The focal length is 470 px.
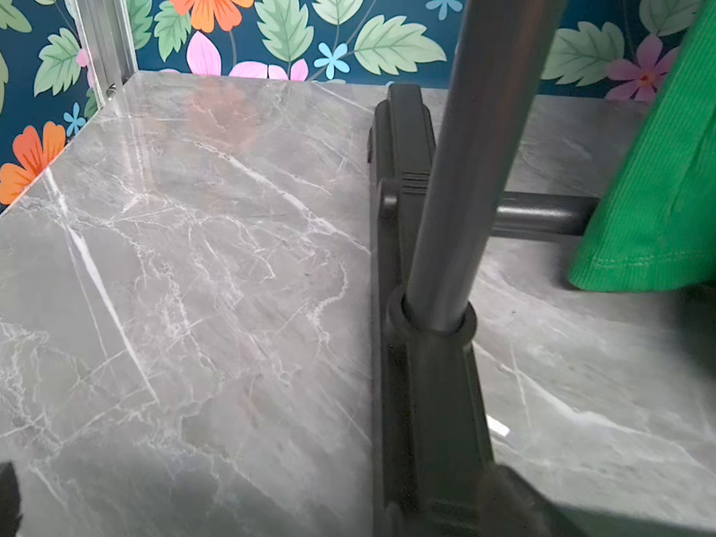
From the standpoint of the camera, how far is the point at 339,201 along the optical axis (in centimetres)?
30.8

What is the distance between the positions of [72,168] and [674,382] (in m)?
0.364

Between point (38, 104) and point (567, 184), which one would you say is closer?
point (567, 184)

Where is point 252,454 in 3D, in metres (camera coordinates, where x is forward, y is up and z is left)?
(0.191, -0.069, 0.044)

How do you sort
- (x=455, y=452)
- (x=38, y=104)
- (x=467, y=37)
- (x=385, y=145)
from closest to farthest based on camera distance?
1. (x=467, y=37)
2. (x=455, y=452)
3. (x=385, y=145)
4. (x=38, y=104)

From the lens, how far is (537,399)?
0.226 metres

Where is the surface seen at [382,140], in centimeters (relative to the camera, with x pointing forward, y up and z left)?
(30.8, 7.8, -1.3)

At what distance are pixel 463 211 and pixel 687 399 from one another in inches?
5.66

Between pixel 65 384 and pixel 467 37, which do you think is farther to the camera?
pixel 65 384

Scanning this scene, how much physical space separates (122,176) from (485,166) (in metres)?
0.261

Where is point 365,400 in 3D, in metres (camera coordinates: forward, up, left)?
(0.213, -0.052, 0.000)

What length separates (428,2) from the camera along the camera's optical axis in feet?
1.308

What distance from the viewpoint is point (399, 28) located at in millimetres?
414

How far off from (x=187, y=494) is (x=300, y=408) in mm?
55

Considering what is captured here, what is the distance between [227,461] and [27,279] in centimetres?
15.6

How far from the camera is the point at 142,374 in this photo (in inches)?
8.21

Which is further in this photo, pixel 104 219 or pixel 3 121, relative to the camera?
pixel 3 121

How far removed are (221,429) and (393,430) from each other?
72mm

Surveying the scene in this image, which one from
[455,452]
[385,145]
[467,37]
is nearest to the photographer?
[467,37]

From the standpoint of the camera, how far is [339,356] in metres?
0.227

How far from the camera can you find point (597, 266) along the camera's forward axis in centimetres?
25.1

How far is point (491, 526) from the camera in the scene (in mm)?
103

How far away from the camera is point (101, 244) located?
0.260m
